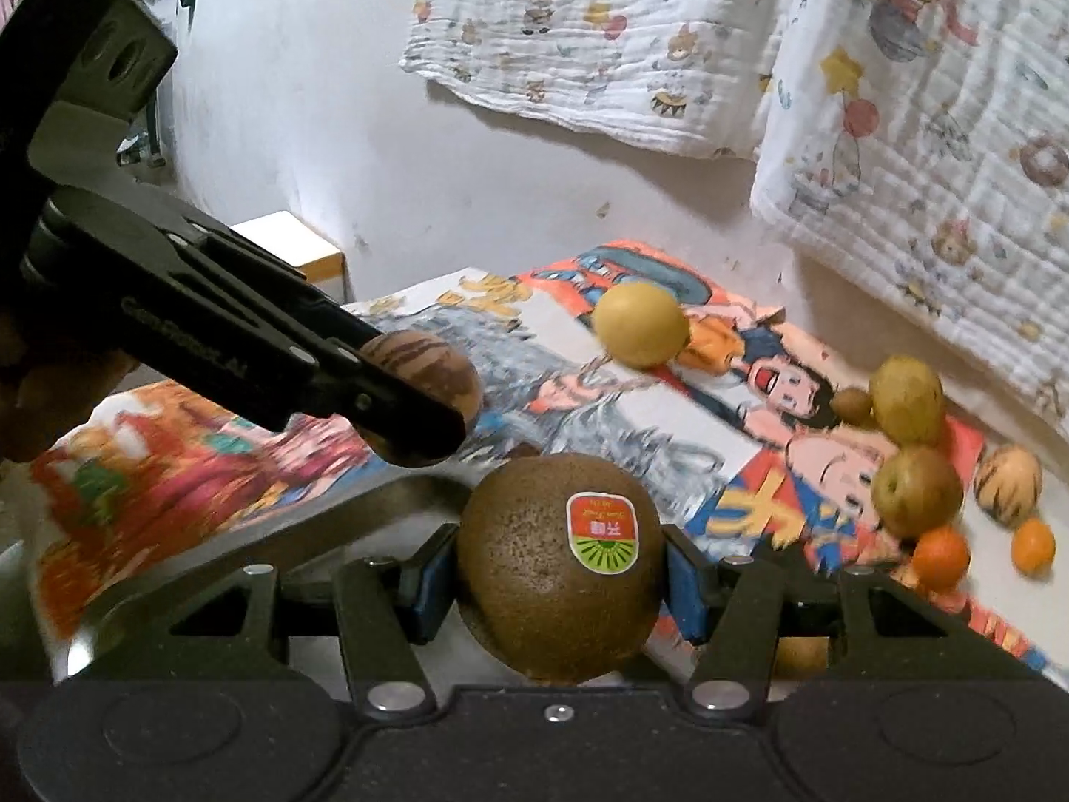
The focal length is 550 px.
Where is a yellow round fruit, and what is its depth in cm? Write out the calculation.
Position in the image: (641, 325)
Endpoints: (614, 286), (666, 361)
Size in pixels = sqrt((666 - 614)**2 + (361 - 286)**2) = 91 px
Real size ~ 5.8 cm
Depth = focal length * real size / size in pixels = 550 * 5.8 / 91 = 35.1 cm
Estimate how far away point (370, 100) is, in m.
0.755
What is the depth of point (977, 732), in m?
0.039
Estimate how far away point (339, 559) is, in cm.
21.7
